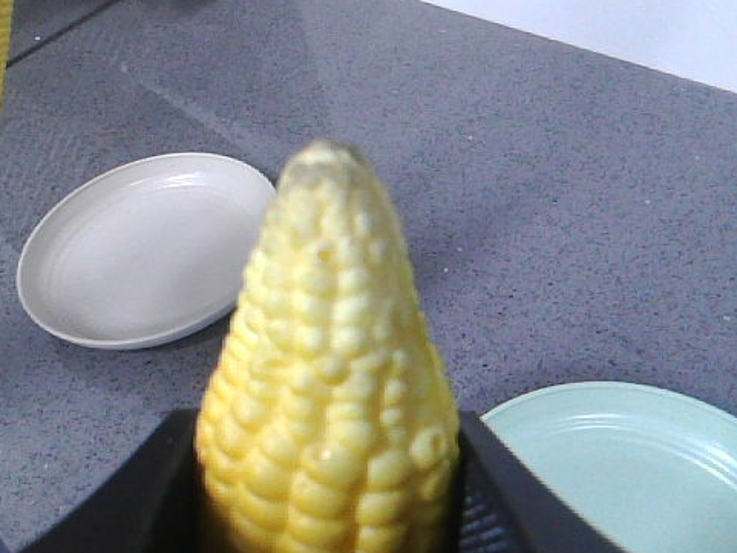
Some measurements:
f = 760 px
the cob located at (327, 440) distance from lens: 8.9 centimeters
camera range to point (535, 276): 51.0 centimeters
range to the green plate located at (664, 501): 38.7 centimeters
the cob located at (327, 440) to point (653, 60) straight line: 64.0 centimeters
